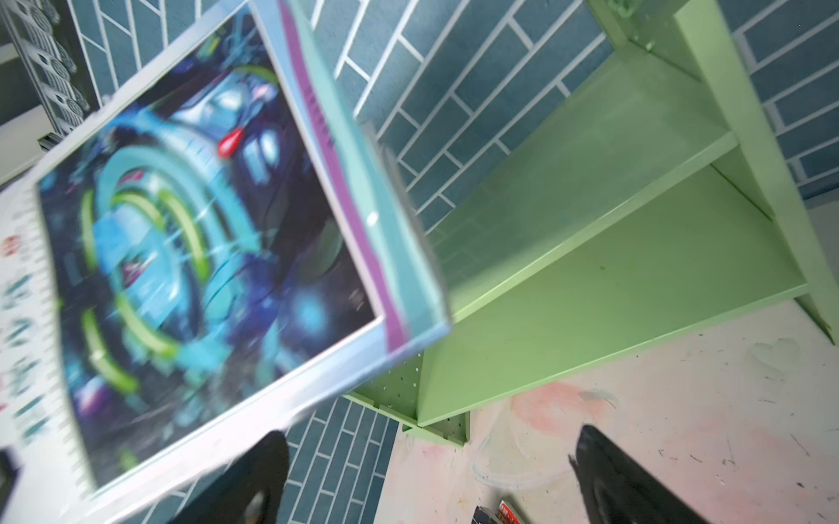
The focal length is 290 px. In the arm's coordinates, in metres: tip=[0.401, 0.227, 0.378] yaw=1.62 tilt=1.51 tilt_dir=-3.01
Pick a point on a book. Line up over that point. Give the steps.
Book: pixel (220, 274)
Where the gripper would land: below the image
Gap right in the image ≈ -0.047 m
Gap up in the image ≈ 0.061 m
Image right, in the arm's axes = (cos(yaw), sin(yaw)) = (cos(1.62), sin(1.62)) = (-0.049, 0.999)
Image up, in the arm's axes = (-sin(yaw), cos(yaw)) = (-0.999, -0.049)
Move = gap right · image right + gap up · image up = -0.047 · (-0.049, 0.999) + 0.061 · (-0.999, -0.049) = (-0.059, -0.050) m
New position = tip + move = (0.401, 0.227) + (-0.059, -0.050) = (0.342, 0.177) m
Length of the move = √((-0.059)² + (-0.050)²) = 0.077 m
Lined up to begin with (within 0.02 m)? 0.077 ≥ 0.02, so no
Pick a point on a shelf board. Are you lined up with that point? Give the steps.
Shelf board: pixel (695, 260)
Where the gripper would land: below the image
Gap right in the image ≈ 0.125 m
Gap up in the image ≈ 0.196 m
Image right, in the arm's axes = (cos(yaw), sin(yaw)) = (cos(1.62), sin(1.62)) = (-0.049, 0.999)
Image up, in the arm's axes = (-sin(yaw), cos(yaw)) = (-0.999, -0.049)
Move = gap right · image right + gap up · image up = 0.125 · (-0.049, 0.999) + 0.196 · (-0.999, -0.049) = (-0.202, 0.115) m
New position = tip + move = (0.401, 0.227) + (-0.202, 0.115) = (0.199, 0.342) m
Length of the move = √((-0.202)² + 0.115²) = 0.232 m
Lined up (within 0.02 m)? 0.232 ≥ 0.02, so no
